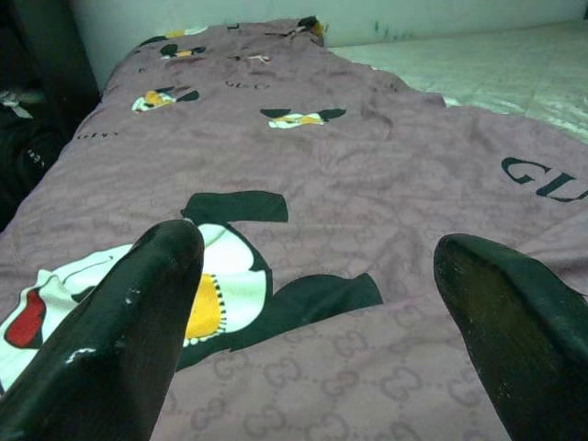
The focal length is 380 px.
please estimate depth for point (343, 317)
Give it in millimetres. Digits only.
206
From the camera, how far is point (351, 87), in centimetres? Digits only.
72.8
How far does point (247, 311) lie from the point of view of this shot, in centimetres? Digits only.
24.8
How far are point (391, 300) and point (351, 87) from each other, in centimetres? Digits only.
58.1
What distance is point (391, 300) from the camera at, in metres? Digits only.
0.237
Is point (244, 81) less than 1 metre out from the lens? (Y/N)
Y
